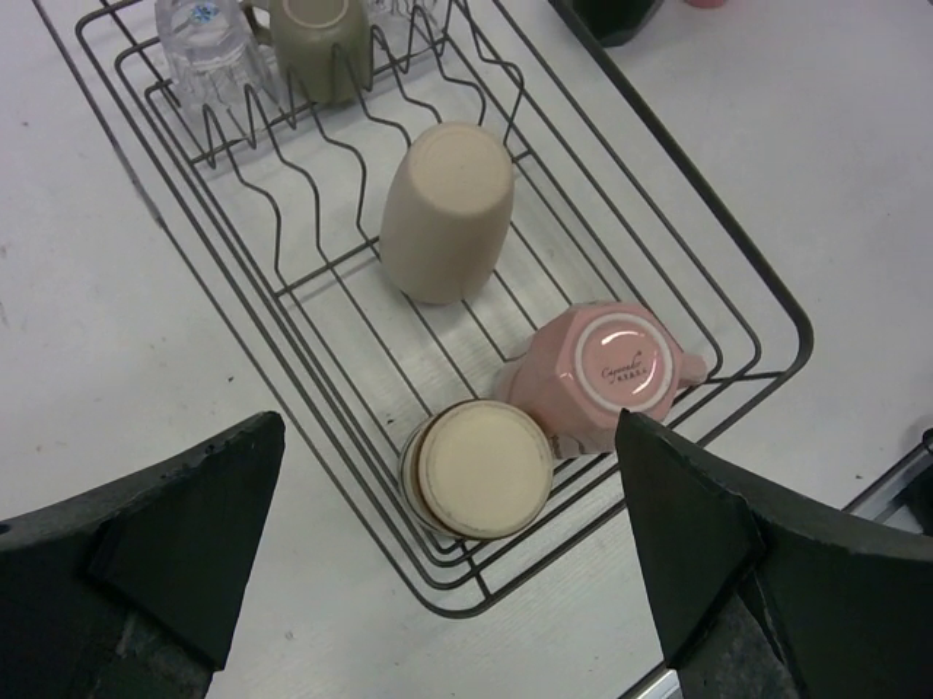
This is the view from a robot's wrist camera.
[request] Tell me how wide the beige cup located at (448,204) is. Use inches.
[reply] Around 2.6 inches.
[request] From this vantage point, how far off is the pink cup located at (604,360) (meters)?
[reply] Around 0.263 meters.
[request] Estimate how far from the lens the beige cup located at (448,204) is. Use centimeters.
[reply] Around 27.3 centimeters.
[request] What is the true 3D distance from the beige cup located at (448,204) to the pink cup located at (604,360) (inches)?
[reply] Around 4.1 inches.
